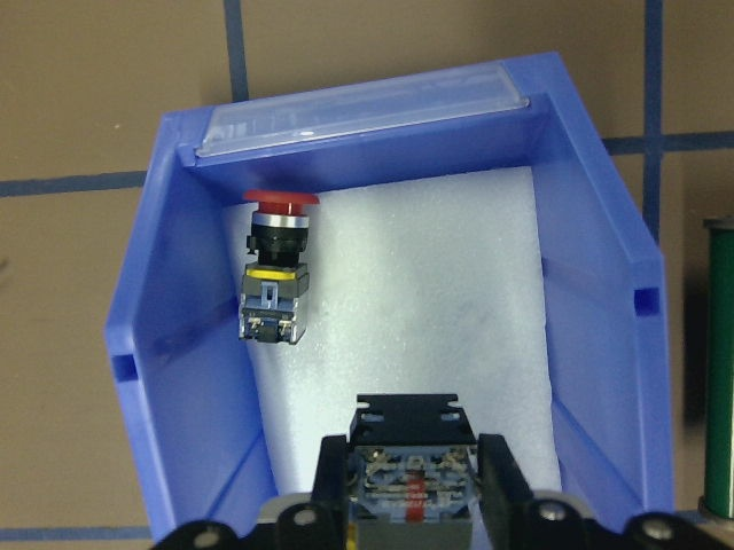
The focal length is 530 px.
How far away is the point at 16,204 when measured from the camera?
33.2 centimetres

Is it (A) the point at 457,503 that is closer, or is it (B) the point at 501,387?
(A) the point at 457,503

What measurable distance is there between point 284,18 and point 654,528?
1.002ft

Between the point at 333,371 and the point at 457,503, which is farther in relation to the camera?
the point at 333,371

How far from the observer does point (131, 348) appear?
0.657 feet

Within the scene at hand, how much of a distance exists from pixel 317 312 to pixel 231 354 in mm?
52

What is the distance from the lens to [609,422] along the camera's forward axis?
22.3cm

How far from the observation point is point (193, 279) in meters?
0.258

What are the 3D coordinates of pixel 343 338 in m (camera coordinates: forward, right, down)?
(0.305, -0.015, 0.035)

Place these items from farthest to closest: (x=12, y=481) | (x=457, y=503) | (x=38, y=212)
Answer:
(x=12, y=481) > (x=38, y=212) > (x=457, y=503)

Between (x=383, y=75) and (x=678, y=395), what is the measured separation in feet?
0.862

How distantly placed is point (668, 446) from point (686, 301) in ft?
0.511

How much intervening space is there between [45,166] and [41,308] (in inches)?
3.55

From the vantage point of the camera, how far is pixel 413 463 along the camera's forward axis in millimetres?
148

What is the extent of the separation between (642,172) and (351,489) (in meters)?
0.262

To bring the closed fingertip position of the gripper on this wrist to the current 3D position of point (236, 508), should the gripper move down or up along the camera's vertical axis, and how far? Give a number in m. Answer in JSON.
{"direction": "down", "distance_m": 0.060}

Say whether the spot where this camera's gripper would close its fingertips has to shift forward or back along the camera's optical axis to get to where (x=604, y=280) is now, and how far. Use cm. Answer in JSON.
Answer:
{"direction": "forward", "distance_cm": 4.8}

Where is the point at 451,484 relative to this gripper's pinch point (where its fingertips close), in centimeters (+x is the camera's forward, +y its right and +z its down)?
(-1.4, 1.0, 0.0)

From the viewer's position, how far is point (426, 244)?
0.298 meters

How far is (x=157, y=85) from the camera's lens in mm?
318

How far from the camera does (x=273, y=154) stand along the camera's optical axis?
260 mm

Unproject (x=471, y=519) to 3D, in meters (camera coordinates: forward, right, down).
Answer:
(0.144, 0.028, 0.066)

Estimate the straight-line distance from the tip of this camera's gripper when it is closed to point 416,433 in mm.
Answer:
13

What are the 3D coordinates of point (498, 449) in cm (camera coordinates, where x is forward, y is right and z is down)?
(14.5, 3.5, 4.7)

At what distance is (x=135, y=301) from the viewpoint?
207mm

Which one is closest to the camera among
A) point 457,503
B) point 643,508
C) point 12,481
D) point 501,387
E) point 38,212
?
point 457,503
